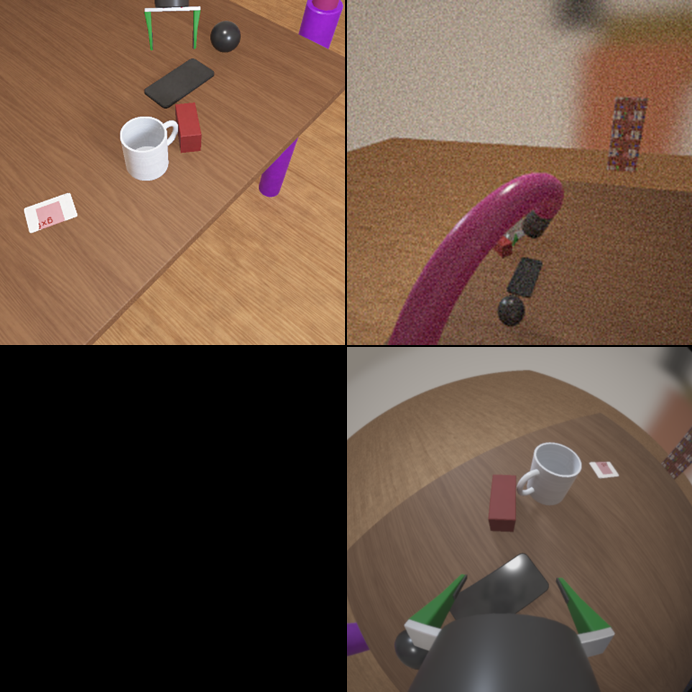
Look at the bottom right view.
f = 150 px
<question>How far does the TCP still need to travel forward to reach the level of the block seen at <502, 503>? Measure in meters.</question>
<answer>Approximately 0.114 meters</answer>
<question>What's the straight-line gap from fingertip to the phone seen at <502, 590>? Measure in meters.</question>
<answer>Approximately 0.109 meters</answer>
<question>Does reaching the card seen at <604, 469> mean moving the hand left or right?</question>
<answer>Right</answer>
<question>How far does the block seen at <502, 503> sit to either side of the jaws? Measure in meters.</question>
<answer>0.016 meters to the left</answer>
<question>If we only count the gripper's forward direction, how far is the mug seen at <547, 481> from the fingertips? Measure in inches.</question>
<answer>Approximately 4.9 inches</answer>
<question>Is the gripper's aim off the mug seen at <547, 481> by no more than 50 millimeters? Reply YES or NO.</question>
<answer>NO</answer>
